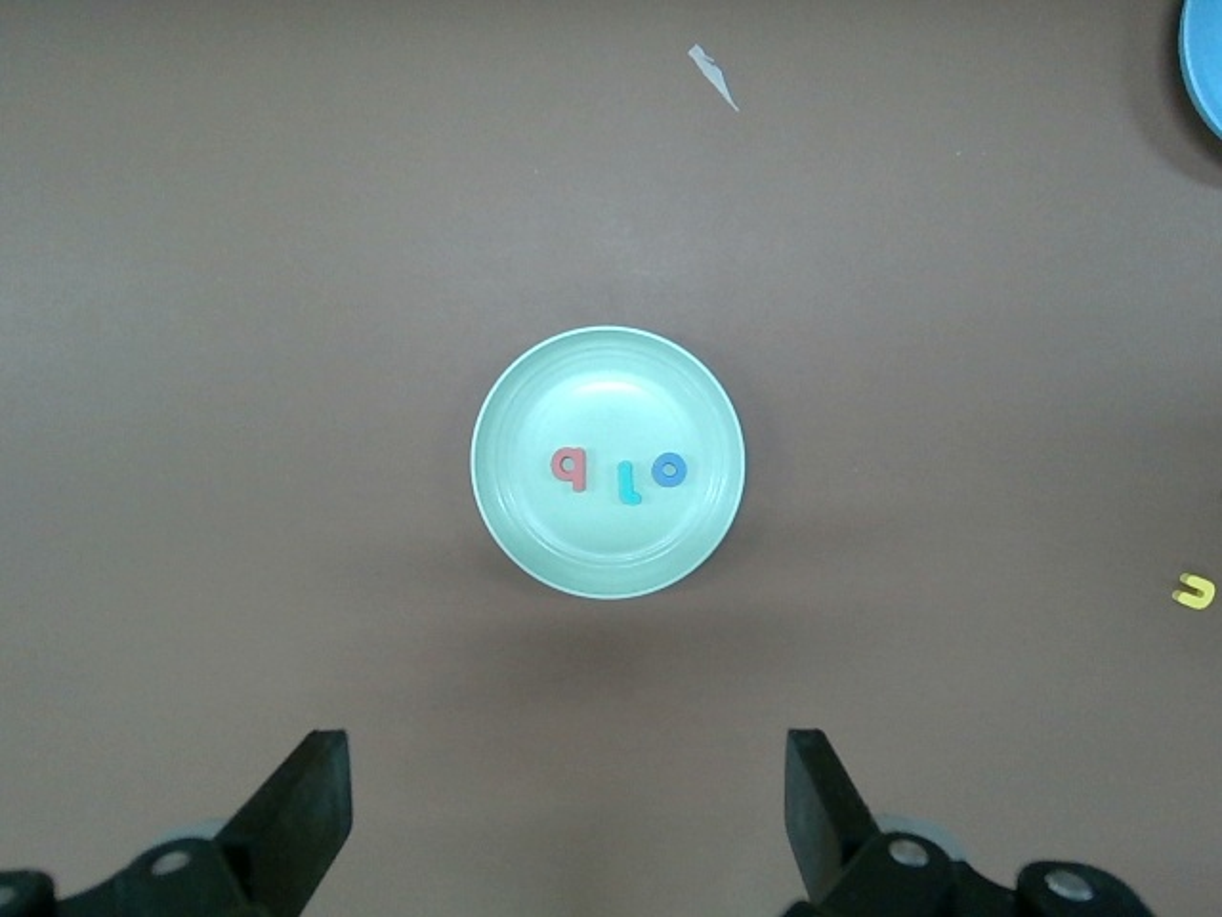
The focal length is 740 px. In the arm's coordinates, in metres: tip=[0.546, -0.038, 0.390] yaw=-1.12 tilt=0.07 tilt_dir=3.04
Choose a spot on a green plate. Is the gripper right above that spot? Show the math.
Green plate: at (608, 457)
Spot straight below the gripper: (622, 474)
Error right in the picture ≈ -0.010 m
Error up in the picture ≈ 0.013 m
Picture right, in the arm's axes = (cos(yaw), sin(yaw)) = (cos(-1.12), sin(-1.12)) = (0.436, -0.900)
Picture up, in the arm's axes = (-sin(yaw), cos(yaw)) = (0.900, 0.436)
Move = error right × picture right + error up × picture up = -0.010 × (0.436, -0.900) + 0.013 × (0.900, 0.436) = (0.007, 0.015) m
Goal = tip + move = (0.546, -0.038) + (0.007, 0.015) = (0.553, -0.023) m
Distance to move = √(0.007² + 0.015²) = 0.017 m
Lined up (within 0.02 m)? 0.017 < 0.02, so yes
